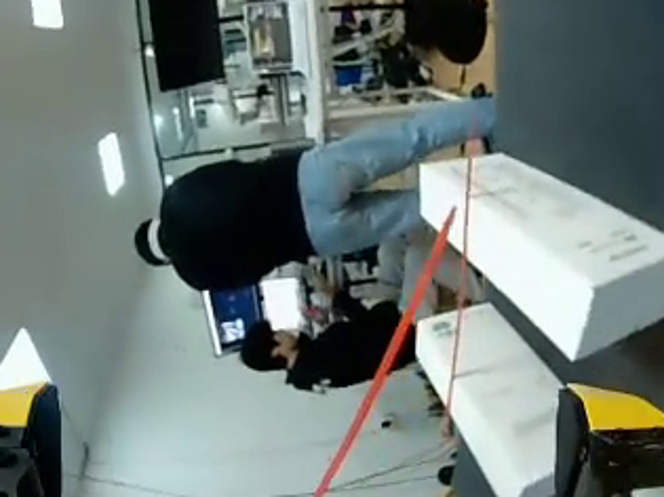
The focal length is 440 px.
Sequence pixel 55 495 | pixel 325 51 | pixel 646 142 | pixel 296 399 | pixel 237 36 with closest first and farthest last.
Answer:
pixel 55 495 → pixel 646 142 → pixel 325 51 → pixel 237 36 → pixel 296 399

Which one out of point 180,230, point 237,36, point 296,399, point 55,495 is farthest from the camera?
point 296,399

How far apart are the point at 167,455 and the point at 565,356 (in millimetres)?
3111

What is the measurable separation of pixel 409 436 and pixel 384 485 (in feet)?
1.448

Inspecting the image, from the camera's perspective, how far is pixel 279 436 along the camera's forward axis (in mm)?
2976

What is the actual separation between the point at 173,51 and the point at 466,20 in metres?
1.440

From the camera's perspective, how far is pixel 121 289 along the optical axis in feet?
14.024

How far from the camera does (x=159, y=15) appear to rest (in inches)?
70.78

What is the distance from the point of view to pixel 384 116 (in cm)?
193.0

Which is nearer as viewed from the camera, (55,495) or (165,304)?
(55,495)

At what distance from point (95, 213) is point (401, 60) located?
3.070 m

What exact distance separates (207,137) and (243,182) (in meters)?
4.864

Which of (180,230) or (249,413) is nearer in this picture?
(180,230)

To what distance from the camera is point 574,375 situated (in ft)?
1.359

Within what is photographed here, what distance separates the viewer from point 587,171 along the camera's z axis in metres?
0.355

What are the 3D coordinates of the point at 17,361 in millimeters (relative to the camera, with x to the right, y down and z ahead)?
(-1827, 723, 2090)

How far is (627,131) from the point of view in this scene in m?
0.296

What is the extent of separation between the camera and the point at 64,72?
3.101 meters

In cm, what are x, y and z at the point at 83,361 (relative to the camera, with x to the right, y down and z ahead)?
(-197.6, 95.8, 310.5)

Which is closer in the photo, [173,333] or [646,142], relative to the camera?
[646,142]

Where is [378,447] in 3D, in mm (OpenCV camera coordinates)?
(323, 1357, 2800)

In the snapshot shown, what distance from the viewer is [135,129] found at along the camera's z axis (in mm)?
5361

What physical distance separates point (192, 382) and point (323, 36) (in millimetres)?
2996
